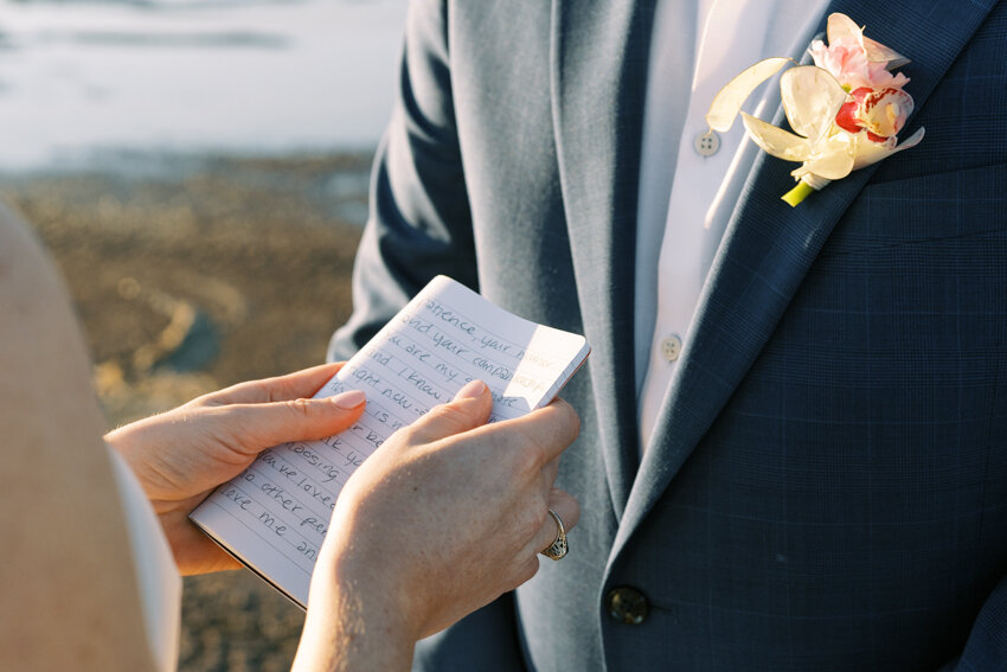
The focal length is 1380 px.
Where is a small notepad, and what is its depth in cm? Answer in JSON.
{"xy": [396, 401], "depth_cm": 46.2}
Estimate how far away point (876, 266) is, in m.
0.440
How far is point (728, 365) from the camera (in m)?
0.454
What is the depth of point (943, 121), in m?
0.430
